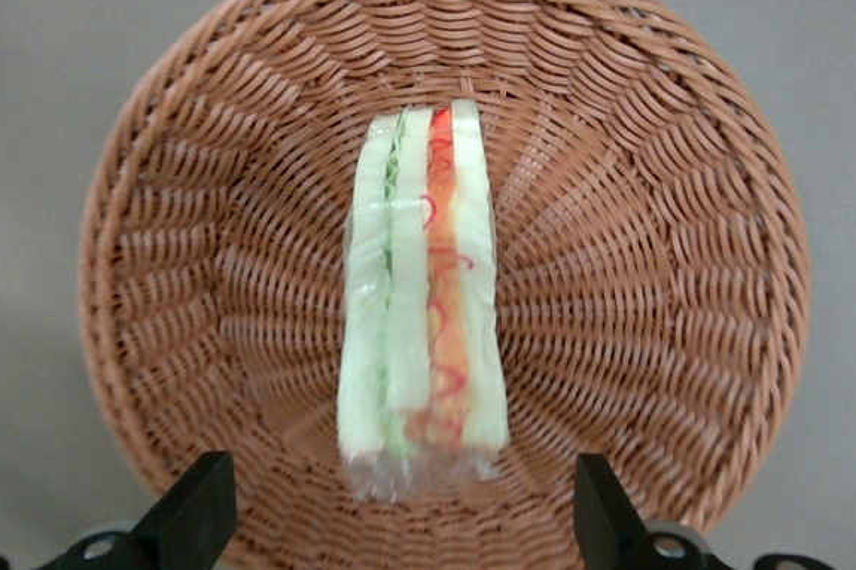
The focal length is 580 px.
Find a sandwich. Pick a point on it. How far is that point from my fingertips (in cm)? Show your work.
Where the fingertips would meet: at (409, 462), depth ≈ 16.3 cm
Sandwich: at (420, 301), depth ≈ 17.6 cm
Ahead = object depth − fingertip depth = 17.6 − 16.3 = 1.3 cm
Right of the fingertips ≈ 0.2 cm
Down from the fingertips ≈ -4.5 cm
Distance = √(ahead² + right² + down²) = √(1.3² + 0.2² + (-4.5)²) = 4.7 cm
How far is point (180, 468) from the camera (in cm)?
25.7
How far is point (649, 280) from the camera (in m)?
0.265
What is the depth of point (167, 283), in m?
0.259
